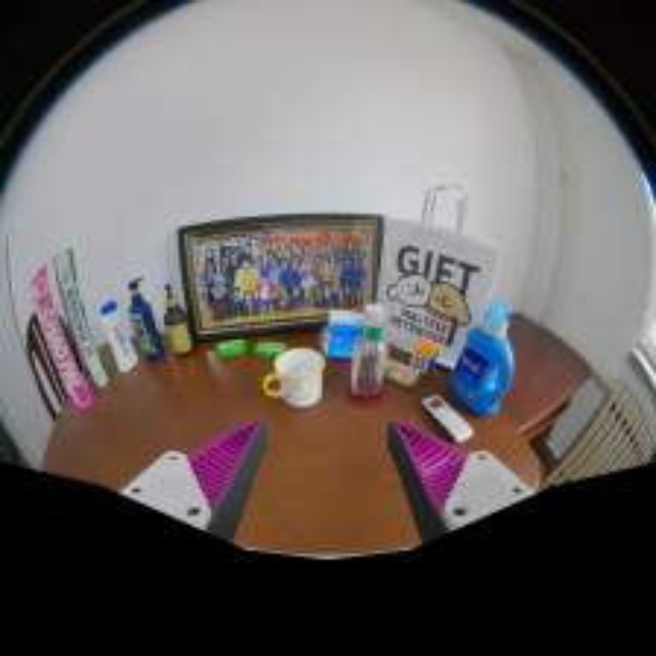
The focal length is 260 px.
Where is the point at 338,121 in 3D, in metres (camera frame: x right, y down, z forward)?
(0.022, -0.524, 0.494)

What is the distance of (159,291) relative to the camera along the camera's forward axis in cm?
57.6

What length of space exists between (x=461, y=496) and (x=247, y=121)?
71.7 cm

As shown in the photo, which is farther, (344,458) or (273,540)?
(344,458)

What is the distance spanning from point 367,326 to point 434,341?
22.0cm

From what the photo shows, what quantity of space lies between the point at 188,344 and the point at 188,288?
12.7cm

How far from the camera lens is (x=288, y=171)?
1.775 ft

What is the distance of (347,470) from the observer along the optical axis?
1.033 ft

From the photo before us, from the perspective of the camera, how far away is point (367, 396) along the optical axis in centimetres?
41.4

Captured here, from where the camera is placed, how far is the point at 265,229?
0.536 m

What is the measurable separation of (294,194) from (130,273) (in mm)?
494

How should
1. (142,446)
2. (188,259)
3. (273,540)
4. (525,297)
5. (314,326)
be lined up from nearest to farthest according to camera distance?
(273,540)
(142,446)
(188,259)
(314,326)
(525,297)

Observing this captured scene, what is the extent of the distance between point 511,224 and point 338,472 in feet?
3.325

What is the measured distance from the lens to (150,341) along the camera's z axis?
468 millimetres

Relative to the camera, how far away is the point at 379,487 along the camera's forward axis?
28.9cm

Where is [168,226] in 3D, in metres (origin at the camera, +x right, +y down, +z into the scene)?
(-0.405, -0.250, 0.512)

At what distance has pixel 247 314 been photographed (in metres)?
0.586

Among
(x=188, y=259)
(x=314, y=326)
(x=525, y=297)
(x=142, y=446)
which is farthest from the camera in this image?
(x=525, y=297)

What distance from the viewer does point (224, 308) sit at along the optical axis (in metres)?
0.567

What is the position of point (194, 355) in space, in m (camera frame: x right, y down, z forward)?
(-0.308, 0.067, 0.525)

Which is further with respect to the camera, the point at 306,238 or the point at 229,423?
the point at 306,238

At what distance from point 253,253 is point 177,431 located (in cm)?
40.6

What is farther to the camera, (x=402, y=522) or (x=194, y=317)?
(x=194, y=317)
